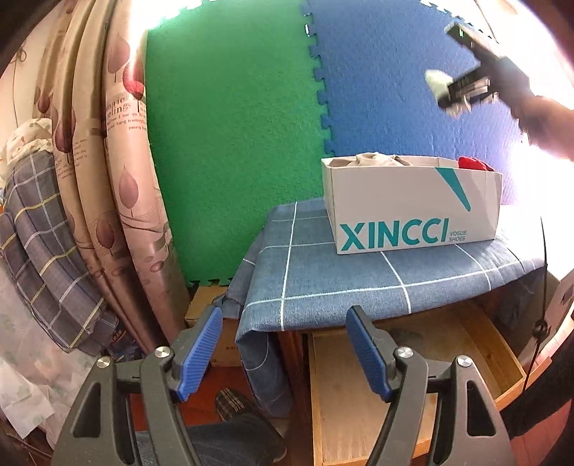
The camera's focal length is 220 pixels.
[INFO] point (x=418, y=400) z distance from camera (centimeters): 4.7
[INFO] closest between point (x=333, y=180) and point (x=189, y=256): point (x=333, y=180)
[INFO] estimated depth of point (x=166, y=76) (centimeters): 45.6
